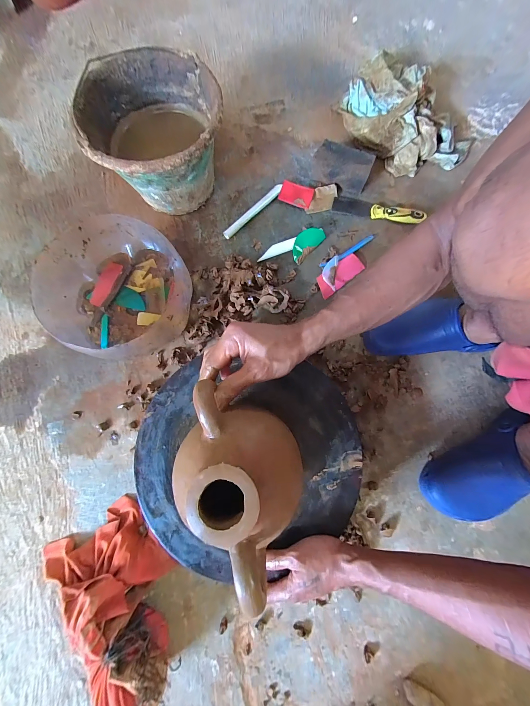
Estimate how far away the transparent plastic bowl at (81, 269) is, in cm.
49.4
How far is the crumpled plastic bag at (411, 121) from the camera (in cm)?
57.1
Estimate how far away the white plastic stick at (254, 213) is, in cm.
56.7
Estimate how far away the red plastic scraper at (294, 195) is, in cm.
58.6
